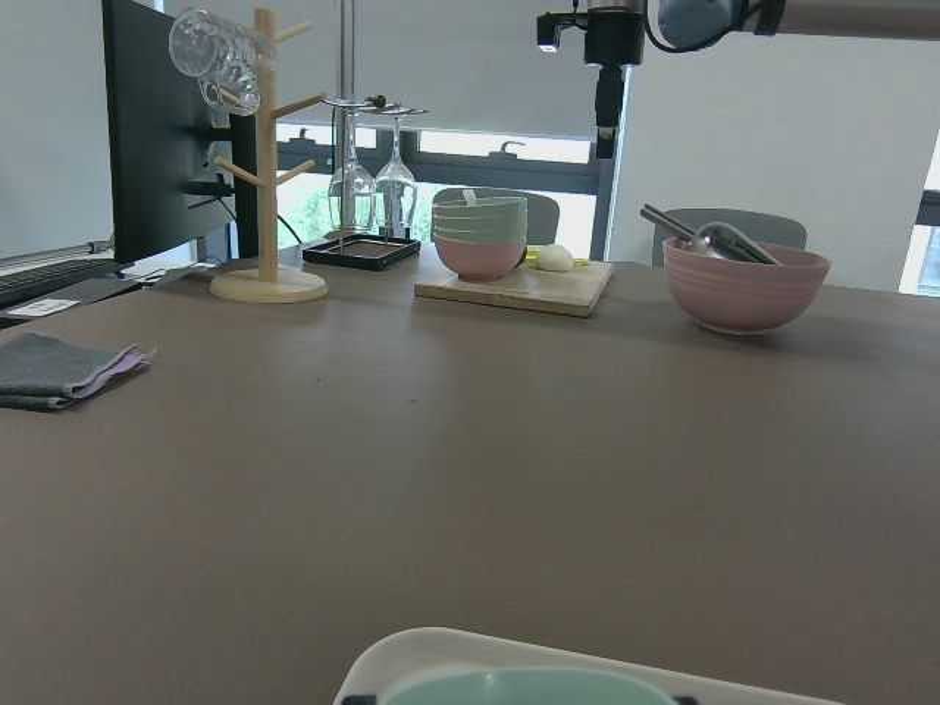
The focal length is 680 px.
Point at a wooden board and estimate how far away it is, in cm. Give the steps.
Location: (573, 293)
Endpoints: (414, 289), (602, 289)
Apparent size = 602 - 414 = 188 px
Actual size ≈ 26.0 cm
Distance = focal length * actual size / apparent size = 680 * 26.0 / 188 = 94.0 cm
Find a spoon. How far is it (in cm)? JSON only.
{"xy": [723, 241], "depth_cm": 84.3}
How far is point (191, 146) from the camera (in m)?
1.012
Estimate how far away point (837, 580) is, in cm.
36.6
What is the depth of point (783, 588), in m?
0.357
